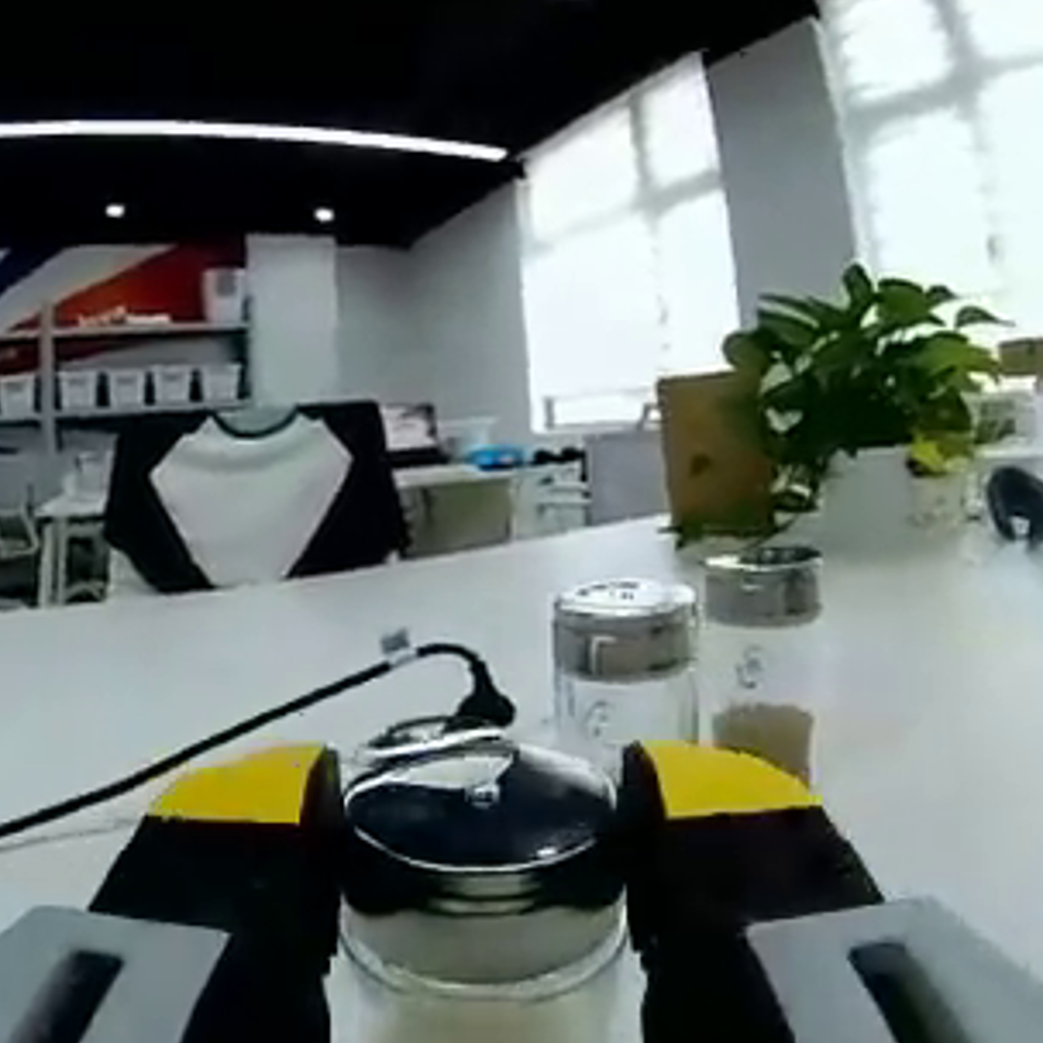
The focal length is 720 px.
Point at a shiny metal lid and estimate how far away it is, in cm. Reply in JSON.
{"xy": [614, 628], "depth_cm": 24.1}
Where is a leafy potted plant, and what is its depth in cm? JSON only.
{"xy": [858, 383], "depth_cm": 83.3}
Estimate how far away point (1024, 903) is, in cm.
16.8
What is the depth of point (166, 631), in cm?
69.1
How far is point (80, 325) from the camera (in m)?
4.41
